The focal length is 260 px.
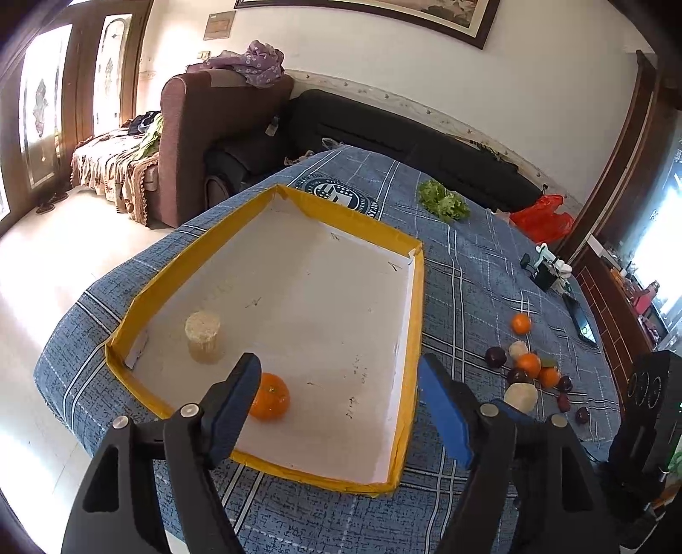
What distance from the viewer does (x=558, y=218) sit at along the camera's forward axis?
0.942m

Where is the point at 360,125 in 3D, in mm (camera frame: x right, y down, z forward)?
(125, -970, 1365)

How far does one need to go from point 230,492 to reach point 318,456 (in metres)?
0.070

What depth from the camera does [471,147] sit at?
1328 millimetres

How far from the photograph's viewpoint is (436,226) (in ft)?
1.582

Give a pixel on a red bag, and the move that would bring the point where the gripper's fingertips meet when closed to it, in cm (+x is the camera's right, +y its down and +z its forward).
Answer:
(544,217), offset (101.2, -37.7, 84.4)

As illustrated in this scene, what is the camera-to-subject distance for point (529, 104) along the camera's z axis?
105.0cm

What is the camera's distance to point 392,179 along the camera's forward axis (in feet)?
1.970

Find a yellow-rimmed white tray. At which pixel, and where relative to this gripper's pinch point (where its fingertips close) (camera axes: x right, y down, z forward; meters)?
(416, 298), offset (0.084, -0.022, 0.148)

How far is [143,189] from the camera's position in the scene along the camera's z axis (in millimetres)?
1121

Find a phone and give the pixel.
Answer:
[582, 320]

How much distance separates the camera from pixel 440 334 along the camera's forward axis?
0.294 metres

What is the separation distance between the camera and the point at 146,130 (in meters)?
1.357

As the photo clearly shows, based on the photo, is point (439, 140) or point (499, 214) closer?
point (499, 214)

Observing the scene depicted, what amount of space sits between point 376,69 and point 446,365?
1826mm

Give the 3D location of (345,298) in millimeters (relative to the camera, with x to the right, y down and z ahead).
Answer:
(7, 12, 286)

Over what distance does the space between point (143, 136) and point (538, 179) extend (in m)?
2.903

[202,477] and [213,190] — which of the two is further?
[213,190]

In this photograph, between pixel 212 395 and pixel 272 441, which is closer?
pixel 212 395

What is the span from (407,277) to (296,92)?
1847 millimetres
